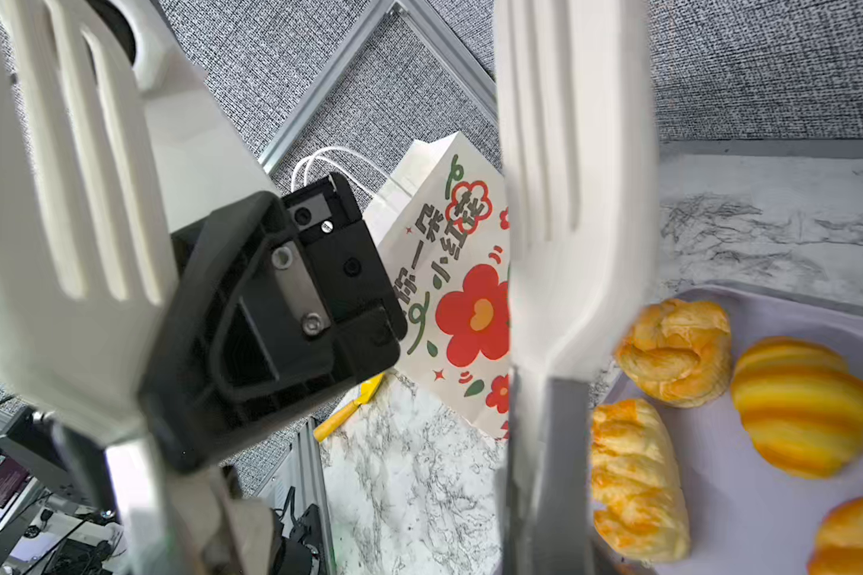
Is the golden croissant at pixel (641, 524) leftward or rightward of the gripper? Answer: right
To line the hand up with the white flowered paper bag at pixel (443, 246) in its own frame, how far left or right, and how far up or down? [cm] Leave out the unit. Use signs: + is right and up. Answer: (6.1, -7.5)
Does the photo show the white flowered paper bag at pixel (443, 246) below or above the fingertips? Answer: above
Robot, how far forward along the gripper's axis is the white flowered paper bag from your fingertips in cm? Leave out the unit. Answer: 30.2
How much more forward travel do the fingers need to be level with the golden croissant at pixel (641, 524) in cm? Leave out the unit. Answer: 11.8
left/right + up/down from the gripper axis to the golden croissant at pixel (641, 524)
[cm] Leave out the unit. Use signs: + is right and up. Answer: (18.8, -19.9)
